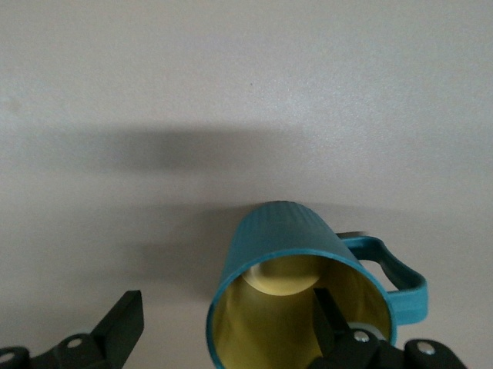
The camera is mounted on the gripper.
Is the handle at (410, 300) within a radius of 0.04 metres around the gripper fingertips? No
